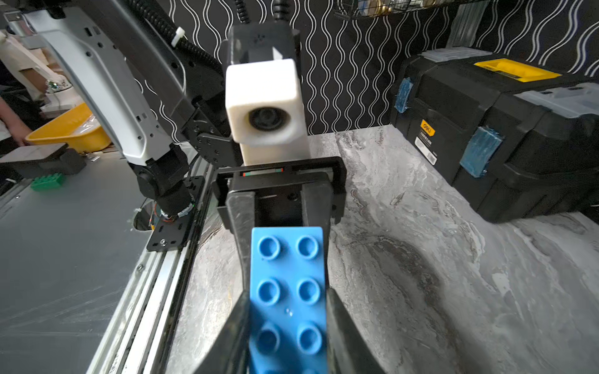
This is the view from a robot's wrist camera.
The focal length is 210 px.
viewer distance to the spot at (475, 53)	49.5 centimetres
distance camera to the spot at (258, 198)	14.8 centimetres
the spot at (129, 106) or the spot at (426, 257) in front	the spot at (129, 106)
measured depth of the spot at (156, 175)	36.8 centimetres
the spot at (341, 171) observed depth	15.5 centimetres
